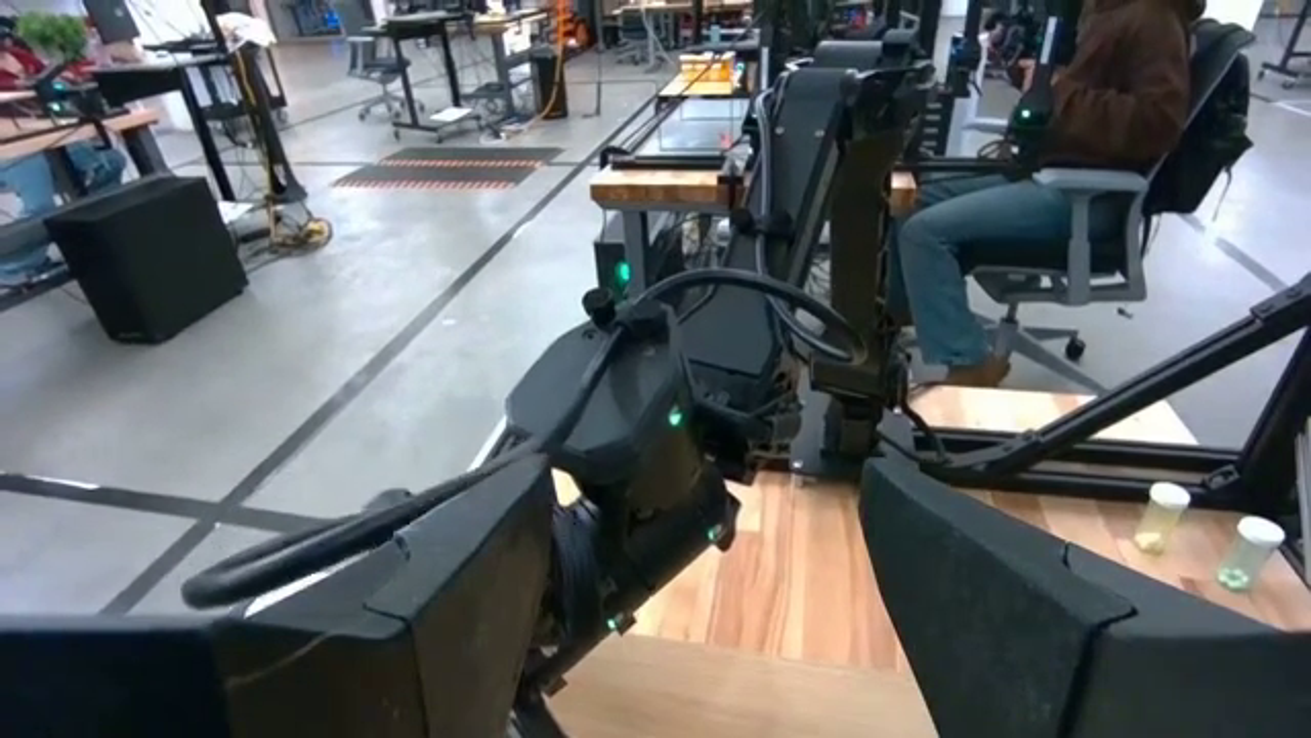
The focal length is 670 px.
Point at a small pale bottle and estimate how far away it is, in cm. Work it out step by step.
Location: (1172, 499)
Endpoints: (1142, 550), (1175, 484)
Span in pixels = sqrt((1175 - 1142)^2 + (550 - 484)^2) = 74 px
Real span ≈ 6.6 cm
Distance from the camera = focal length * real span / span in pixels = 670 * 6.6 / 74 = 59.8 cm
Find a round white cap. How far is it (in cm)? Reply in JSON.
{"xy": [1258, 529], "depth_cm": 51.9}
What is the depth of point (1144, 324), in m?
2.482
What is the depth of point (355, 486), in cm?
198.2
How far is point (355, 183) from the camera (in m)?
4.543
